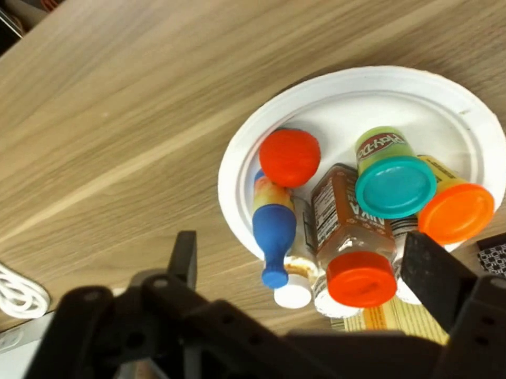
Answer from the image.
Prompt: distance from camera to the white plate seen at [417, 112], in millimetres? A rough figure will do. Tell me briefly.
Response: It's 276 millimetres away.

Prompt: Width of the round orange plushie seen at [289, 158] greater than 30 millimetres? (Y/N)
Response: Y

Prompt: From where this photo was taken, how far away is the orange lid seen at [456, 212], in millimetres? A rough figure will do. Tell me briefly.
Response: Roughly 261 millimetres from the viewpoint.

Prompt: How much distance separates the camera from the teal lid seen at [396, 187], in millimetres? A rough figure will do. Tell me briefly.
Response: Depth: 250 millimetres.

